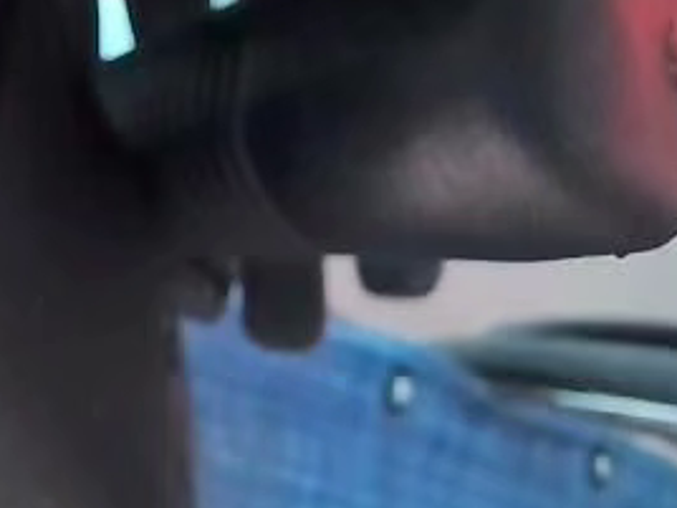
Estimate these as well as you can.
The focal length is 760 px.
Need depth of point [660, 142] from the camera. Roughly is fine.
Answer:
0.07 m
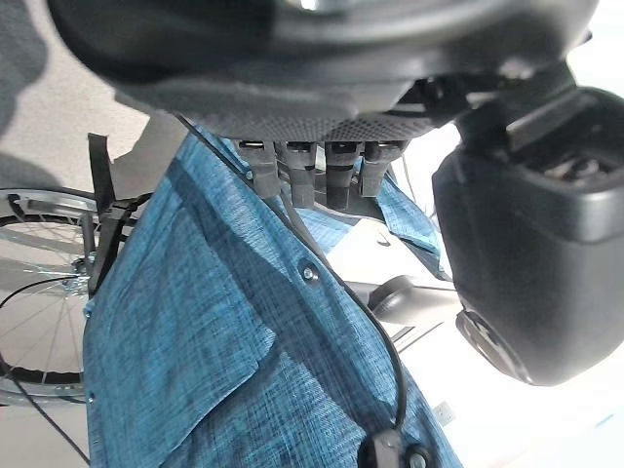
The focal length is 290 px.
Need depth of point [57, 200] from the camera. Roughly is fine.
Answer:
0.61 m
